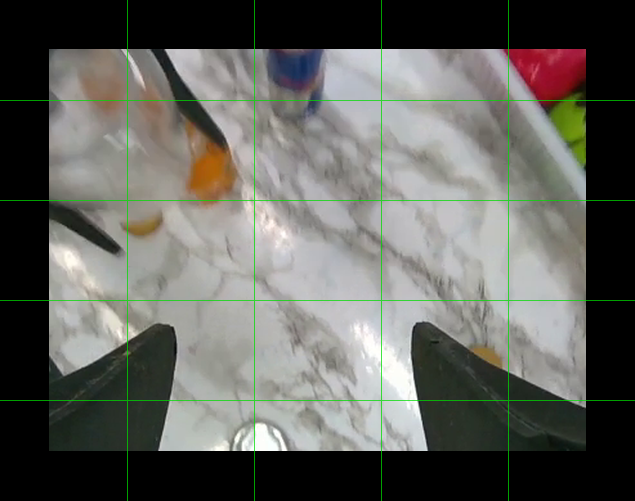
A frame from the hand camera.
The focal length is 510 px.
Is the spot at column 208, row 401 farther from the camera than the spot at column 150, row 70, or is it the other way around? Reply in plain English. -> The spot at column 208, row 401 lies farther out.
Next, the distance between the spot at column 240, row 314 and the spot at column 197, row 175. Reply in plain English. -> ~13.7 centimetres
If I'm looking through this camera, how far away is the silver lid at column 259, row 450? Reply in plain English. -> Roughly 45.1 centimetres from the viewpoint.
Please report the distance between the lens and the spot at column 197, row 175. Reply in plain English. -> That's 41.0 centimetres.
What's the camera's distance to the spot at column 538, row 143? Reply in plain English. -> The depth is 44.5 centimetres.
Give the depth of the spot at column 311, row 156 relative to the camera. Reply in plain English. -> Estimated at 49.9 centimetres.
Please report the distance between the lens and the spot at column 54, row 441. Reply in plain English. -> The spot at column 54, row 441 sits about 7.7 centimetres away.
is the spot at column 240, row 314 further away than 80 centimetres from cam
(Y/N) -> N
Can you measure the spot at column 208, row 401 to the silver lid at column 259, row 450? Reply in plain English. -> It comes to 6.4 centimetres.
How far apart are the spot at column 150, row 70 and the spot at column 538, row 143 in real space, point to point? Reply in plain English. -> Somewhere around 36.6 centimetres.
